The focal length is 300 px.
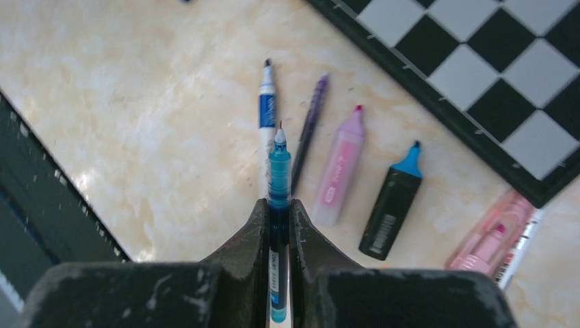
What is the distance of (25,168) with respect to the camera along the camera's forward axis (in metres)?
0.296

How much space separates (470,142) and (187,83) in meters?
0.241

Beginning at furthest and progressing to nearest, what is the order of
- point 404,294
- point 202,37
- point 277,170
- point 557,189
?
point 202,37
point 557,189
point 277,170
point 404,294

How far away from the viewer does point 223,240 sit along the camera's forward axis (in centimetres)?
26.9

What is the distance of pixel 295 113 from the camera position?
0.255 meters

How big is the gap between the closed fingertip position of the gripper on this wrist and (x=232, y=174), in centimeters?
12.6

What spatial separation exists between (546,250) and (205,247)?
11.09 inches

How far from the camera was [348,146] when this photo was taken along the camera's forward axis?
0.236 metres

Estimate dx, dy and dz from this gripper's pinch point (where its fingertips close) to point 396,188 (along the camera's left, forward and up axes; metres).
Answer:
(-0.087, 0.081, 0.003)

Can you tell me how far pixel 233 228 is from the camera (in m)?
0.267

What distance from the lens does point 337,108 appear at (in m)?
0.250

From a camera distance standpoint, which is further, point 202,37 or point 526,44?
point 202,37

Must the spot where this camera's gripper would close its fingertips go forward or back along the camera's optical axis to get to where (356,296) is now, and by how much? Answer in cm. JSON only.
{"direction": "back", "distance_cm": 11.6}

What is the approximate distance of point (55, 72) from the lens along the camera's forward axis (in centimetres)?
29.1

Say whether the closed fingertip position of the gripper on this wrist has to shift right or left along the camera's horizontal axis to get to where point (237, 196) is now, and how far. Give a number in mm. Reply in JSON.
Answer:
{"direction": "left", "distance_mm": 43}

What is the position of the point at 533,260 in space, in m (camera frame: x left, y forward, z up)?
(-0.192, 0.230, -0.074)

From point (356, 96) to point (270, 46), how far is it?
86mm

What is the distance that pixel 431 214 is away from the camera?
24.0cm

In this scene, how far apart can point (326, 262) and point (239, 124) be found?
8.03 inches

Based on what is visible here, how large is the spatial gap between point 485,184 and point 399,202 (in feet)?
0.238

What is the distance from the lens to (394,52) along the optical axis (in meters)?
0.222

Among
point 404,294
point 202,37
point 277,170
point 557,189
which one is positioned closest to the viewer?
point 404,294

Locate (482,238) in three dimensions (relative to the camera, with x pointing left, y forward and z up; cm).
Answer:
(-15.0, 22.8, -5.6)

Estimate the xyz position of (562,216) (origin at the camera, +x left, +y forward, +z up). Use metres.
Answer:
(-0.211, 0.226, -0.039)

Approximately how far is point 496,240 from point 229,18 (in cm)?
28.7

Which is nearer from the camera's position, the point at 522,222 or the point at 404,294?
the point at 404,294

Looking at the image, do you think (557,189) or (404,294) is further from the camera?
(557,189)
